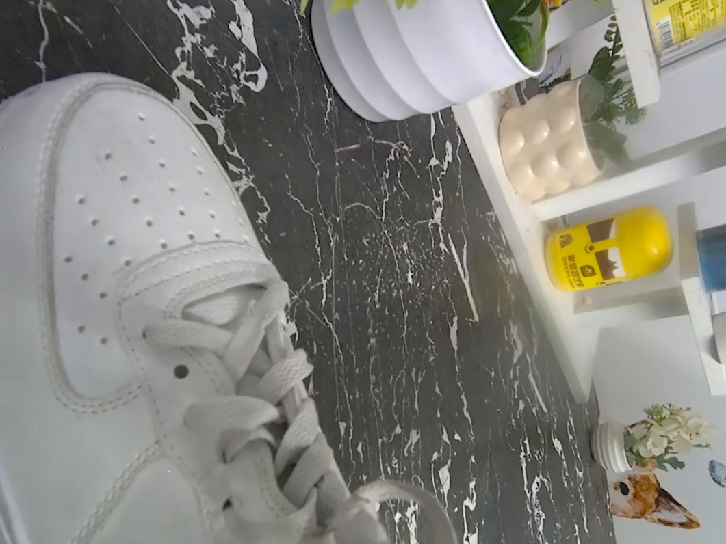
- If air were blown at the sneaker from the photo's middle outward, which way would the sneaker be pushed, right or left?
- left
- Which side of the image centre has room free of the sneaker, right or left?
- right
